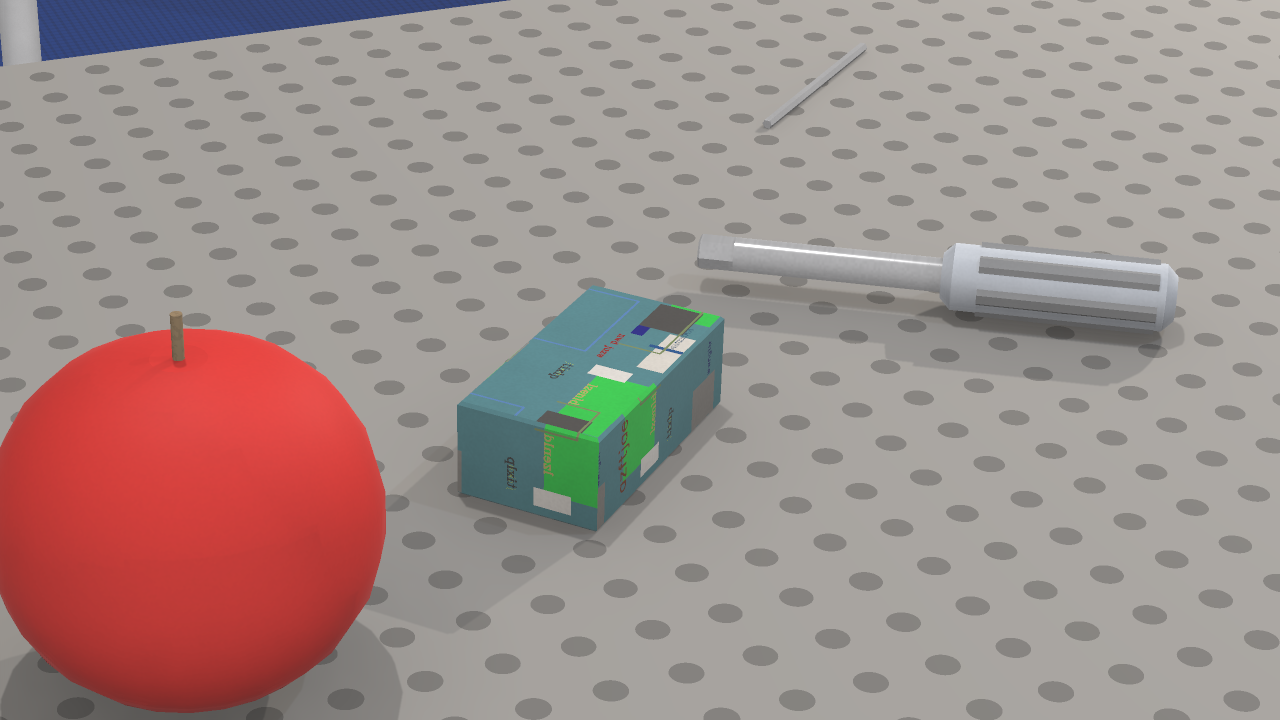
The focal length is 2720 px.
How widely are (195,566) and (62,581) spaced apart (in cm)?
2.8

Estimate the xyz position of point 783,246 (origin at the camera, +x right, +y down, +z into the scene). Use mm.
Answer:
(39, -31, 746)

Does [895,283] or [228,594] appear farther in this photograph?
[895,283]

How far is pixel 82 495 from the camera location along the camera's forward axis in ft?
1.745

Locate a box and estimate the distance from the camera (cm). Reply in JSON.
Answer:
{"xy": [589, 407], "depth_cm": 64.2}

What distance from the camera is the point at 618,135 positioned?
2.772ft

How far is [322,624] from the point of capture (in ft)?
1.808

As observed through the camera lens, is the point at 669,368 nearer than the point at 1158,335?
Yes

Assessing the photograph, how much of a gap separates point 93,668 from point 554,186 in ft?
0.989

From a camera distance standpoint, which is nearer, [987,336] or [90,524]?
[90,524]

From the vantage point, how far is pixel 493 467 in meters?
0.646

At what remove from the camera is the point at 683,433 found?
2.223 feet

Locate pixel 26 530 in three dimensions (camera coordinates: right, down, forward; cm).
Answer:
(-12.2, 3.4, 53.9)

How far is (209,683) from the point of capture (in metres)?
0.545

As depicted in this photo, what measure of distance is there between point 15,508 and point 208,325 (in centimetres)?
19.0

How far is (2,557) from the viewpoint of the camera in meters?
0.546

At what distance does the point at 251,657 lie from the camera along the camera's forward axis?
1.783 ft

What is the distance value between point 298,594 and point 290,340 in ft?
0.616
